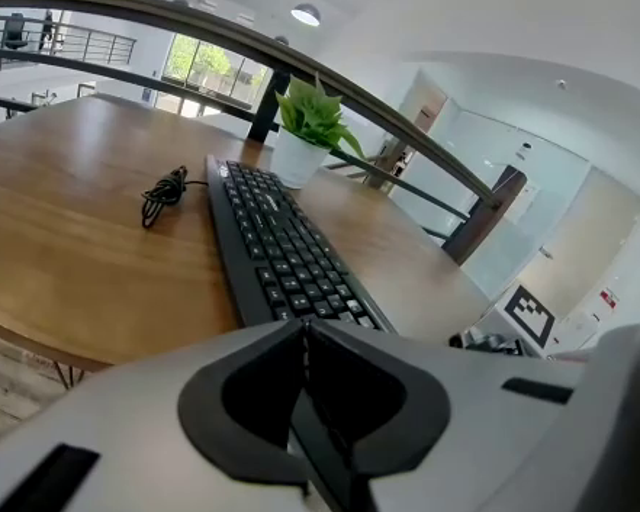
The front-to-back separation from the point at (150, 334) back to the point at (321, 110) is 0.200 m.
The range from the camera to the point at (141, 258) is 0.147 m.
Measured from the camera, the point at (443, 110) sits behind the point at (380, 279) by 2.887 m.
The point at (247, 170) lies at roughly 0.326 m from the camera.
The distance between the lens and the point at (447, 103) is 3.113 m.
